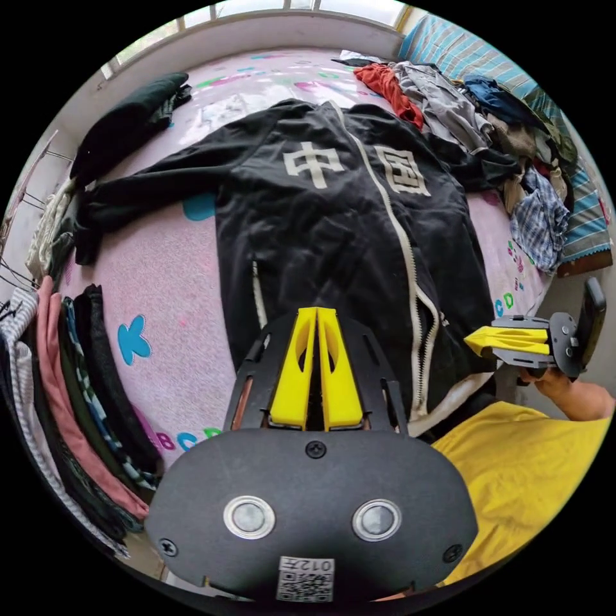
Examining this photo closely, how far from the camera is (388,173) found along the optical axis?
0.262 m

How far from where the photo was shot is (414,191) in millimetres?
269

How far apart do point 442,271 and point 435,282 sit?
26 mm

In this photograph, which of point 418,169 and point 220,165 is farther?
point 418,169

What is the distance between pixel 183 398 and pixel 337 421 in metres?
0.278

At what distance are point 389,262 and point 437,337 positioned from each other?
0.131 meters

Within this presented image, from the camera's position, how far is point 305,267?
9.24 inches

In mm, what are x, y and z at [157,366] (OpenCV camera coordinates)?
(-244, 85, 218)

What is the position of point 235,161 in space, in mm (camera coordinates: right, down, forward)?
(-125, -251, 221)

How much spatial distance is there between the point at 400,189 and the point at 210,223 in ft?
1.110

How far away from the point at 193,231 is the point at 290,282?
185 millimetres

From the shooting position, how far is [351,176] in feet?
0.784

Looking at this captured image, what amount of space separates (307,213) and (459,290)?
281 mm

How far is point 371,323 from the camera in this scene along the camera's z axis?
0.759ft

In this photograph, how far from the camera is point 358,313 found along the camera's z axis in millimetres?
234

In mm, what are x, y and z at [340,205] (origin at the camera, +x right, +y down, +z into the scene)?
(43, -155, 233)

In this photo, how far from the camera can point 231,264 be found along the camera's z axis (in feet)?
0.749

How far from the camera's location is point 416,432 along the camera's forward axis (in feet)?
0.845

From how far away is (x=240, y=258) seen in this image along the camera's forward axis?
0.227 m
